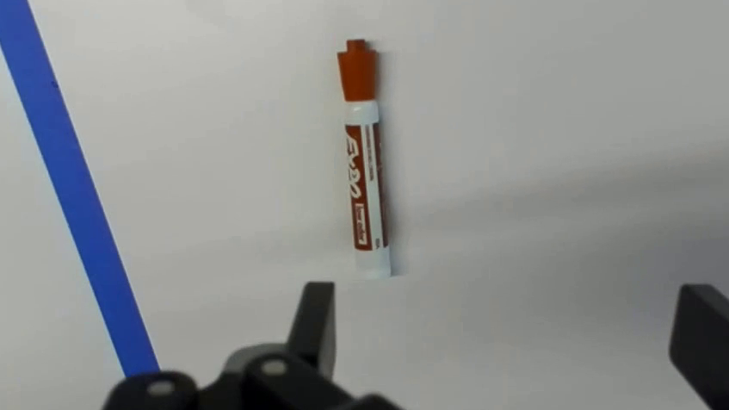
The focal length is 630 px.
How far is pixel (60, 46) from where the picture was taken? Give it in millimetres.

Estimated at 329 mm.

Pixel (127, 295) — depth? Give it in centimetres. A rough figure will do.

I'd say 37 cm.

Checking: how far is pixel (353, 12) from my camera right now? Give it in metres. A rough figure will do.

The depth is 0.30 m.

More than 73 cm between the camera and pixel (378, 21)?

No

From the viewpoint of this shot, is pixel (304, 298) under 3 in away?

No

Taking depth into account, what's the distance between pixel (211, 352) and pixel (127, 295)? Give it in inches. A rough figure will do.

Roughly 2 in in a straight line.

